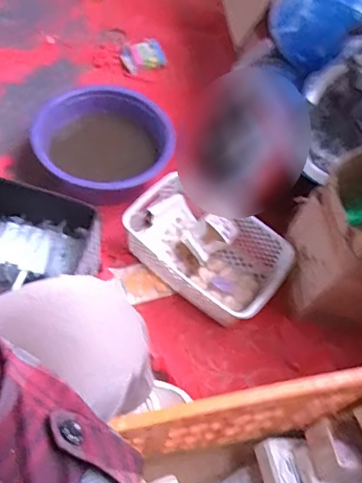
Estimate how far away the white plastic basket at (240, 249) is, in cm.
91.9
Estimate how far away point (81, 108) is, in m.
0.973
